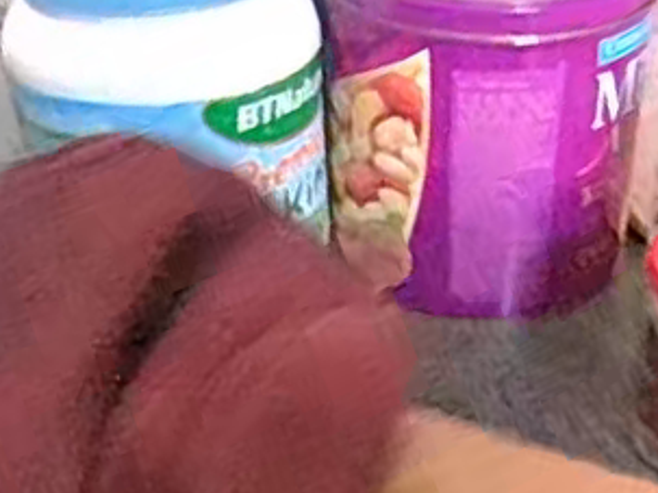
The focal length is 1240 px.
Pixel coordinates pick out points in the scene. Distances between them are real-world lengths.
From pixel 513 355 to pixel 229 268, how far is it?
0.29 m

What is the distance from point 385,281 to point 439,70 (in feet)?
0.36

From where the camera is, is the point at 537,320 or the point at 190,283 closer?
the point at 190,283

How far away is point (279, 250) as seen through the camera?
329mm

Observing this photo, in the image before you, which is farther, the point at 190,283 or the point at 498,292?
the point at 498,292

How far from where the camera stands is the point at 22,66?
557 mm

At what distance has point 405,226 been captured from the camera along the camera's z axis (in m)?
0.57

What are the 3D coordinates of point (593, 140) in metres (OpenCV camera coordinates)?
(0.119, -0.047, 0.558)

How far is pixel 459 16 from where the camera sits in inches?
20.45

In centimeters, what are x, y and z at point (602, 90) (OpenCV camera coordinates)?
(11.9, -6.8, 54.4)

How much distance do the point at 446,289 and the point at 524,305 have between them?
3.9 cm

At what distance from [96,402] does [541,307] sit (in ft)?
1.05

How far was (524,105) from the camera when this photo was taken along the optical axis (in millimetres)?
537

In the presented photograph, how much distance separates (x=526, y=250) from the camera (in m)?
0.57

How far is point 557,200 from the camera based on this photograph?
0.57 m

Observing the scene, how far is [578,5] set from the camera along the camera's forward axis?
53.3 centimetres

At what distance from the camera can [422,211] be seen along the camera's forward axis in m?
0.56

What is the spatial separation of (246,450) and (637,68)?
33.9 centimetres

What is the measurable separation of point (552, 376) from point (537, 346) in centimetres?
1.7

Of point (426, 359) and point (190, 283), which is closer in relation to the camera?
point (190, 283)

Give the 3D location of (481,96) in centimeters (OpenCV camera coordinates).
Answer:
(6.5, -6.4, 53.6)
